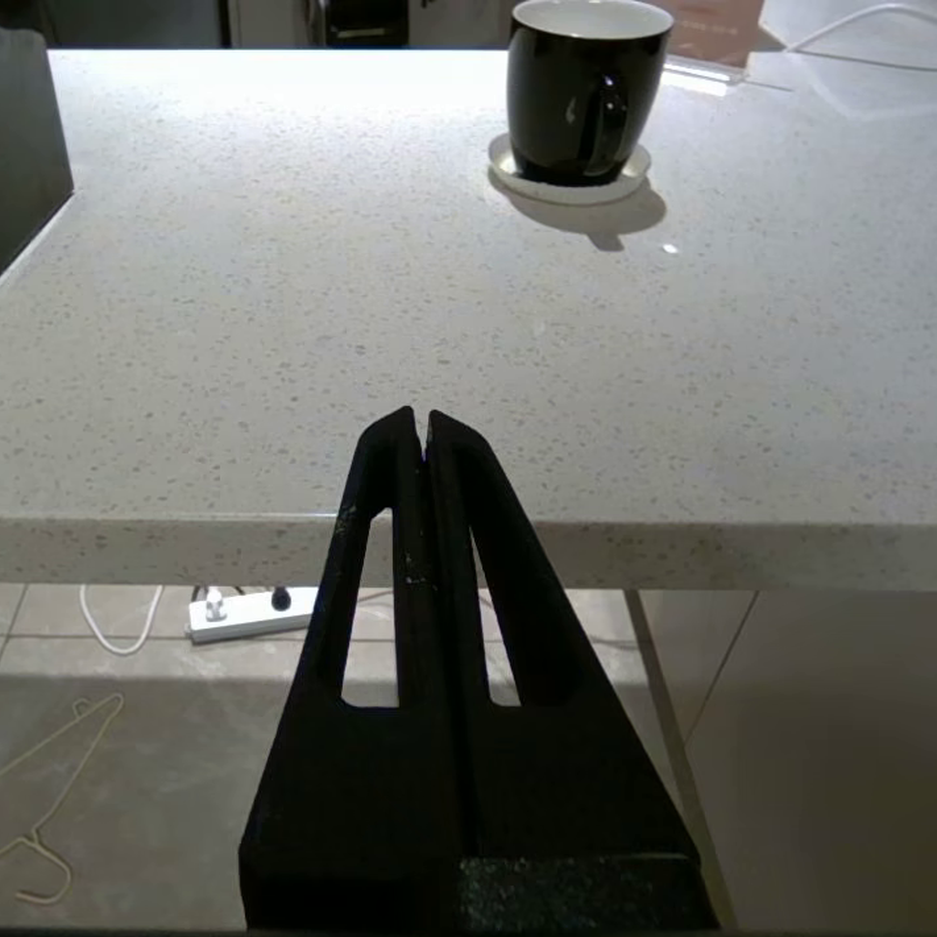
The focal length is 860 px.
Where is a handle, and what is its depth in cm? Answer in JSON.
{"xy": [606, 120], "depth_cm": 49.4}
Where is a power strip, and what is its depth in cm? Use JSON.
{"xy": [249, 617], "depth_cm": 134.5}
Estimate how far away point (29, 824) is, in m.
1.133
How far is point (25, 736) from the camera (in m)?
1.229
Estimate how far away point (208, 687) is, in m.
1.276
